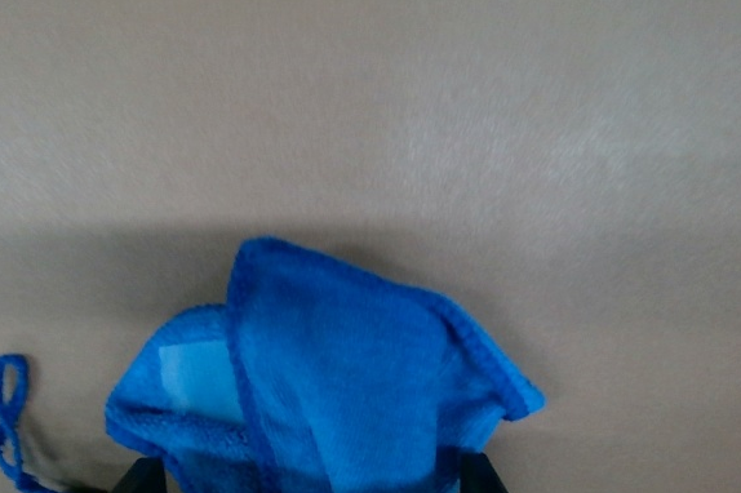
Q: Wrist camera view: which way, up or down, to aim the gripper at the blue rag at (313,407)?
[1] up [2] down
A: 1
